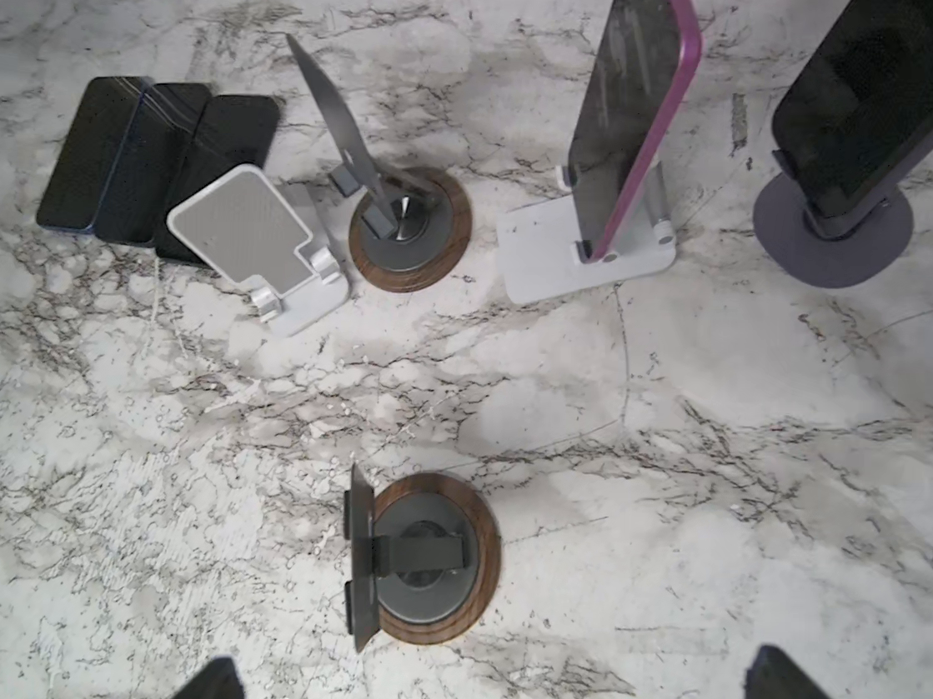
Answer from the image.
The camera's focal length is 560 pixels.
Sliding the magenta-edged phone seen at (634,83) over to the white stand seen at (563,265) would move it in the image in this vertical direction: down.
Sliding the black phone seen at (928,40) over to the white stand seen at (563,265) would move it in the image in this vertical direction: down.
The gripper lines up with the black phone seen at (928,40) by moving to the right.
